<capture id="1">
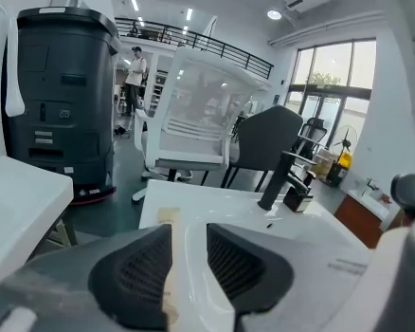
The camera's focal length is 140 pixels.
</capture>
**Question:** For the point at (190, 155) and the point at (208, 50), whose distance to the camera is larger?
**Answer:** the point at (208, 50)

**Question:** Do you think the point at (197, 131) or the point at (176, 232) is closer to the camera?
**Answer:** the point at (176, 232)

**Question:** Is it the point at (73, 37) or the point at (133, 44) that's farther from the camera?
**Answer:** the point at (133, 44)

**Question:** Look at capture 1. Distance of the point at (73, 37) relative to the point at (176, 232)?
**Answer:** 81.6 cm

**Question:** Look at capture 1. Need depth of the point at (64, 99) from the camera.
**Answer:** 39.2 cm

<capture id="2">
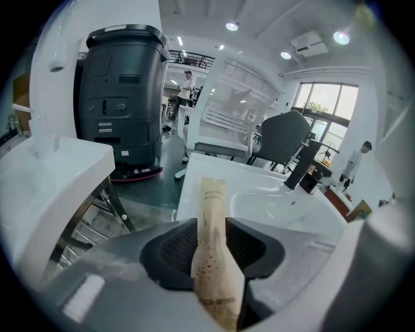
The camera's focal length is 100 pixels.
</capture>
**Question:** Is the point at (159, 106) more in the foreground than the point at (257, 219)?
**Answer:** nope

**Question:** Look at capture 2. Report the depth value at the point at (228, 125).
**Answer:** 55.3 cm

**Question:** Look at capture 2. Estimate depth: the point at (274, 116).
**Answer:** 52.1 cm

